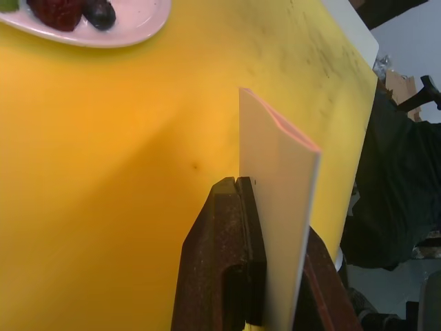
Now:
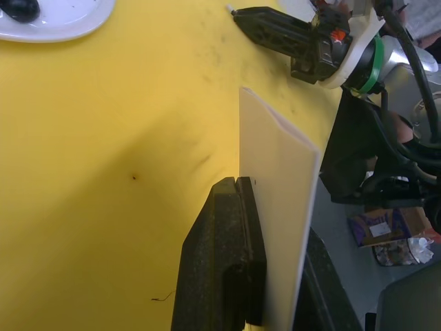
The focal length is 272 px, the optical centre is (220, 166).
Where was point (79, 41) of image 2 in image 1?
[143, 42]
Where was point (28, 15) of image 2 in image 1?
[107, 23]
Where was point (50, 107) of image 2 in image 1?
[126, 103]
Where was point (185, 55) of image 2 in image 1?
[230, 50]
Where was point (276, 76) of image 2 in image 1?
[313, 66]
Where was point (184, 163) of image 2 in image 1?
[236, 152]
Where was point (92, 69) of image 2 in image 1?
[155, 68]
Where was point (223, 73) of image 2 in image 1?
[265, 65]
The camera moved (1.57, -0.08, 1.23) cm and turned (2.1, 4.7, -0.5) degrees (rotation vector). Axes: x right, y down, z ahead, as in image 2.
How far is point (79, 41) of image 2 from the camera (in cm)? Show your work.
Match in image 1: (143, 42)
Lens distortion: small
With the camera's turn undone = (143, 42) rotated by (-2.1, -4.7, 0.5) degrees = (121, 50)
Shift in x = 121 − 79 = 42 px
Pixels from centre = 121 − 220 = -99 px
Depth = (focal length × move right − pixels from centre × move ahead) ÷ shift = (272 × 1.57 − (-99) × 1.23) ÷ 42 = (427.04 − (-121.77)) ÷ 42 = 548.81 ÷ 42 = 13.1 cm
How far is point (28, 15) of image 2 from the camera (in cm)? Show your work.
Match in image 1: (107, 23)
Lens distortion: small
With the camera's turn undone = (107, 23) rotated by (-2.1, -4.7, 0.5) degrees = (84, 29)
Shift in x = 84 − 28 = 56 px
Pixels from centre = 84 − 220 = -136 px
Depth = (focal length × move right − pixels from centre × move ahead) ÷ shift = (272 × 1.57 − (-136) × 1.23) ÷ 56 = (427.04 − (-167.28)) ÷ 56 = 594.32 ÷ 56 = 10.6 cm
